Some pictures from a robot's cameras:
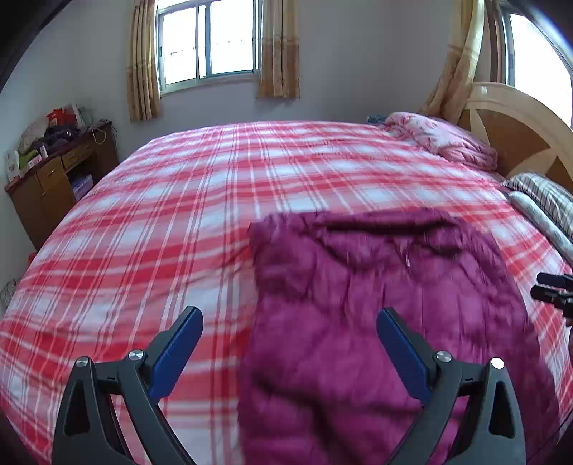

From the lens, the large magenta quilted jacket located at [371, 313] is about 7.6 in away.
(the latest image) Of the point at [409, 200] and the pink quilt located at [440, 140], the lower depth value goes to the point at [409, 200].
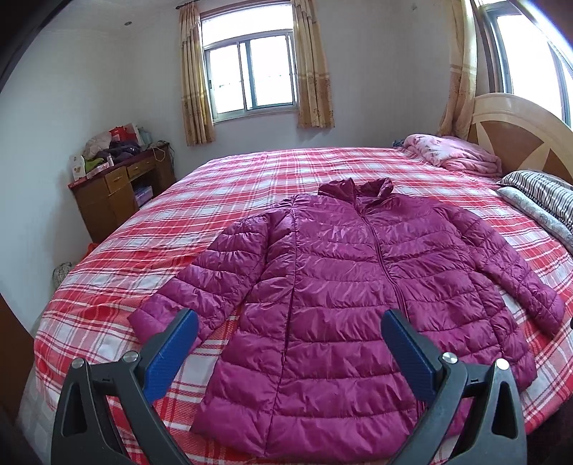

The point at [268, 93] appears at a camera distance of 77.5 in.
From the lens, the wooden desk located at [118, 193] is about 56.0 in away.
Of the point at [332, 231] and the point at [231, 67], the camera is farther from the point at [231, 67].
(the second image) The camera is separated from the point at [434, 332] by 8.7 in.
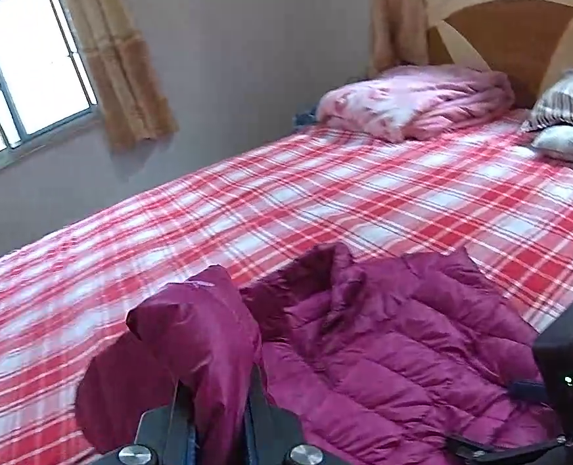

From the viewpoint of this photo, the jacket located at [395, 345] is 14.5 in away.
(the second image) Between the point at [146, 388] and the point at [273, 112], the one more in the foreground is the point at [146, 388].
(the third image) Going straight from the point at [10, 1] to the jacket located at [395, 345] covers 99.1 in.
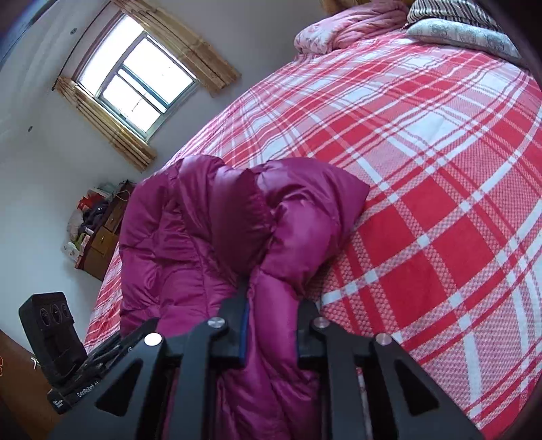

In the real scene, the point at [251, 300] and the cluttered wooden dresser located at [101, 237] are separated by 87.8 in, point to point.
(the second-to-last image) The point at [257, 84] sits 87.9 in from the camera.
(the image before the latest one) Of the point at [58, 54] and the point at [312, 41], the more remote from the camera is the point at [312, 41].
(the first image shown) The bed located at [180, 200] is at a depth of 16.5 in.
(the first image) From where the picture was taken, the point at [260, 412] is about 5.1 in away.
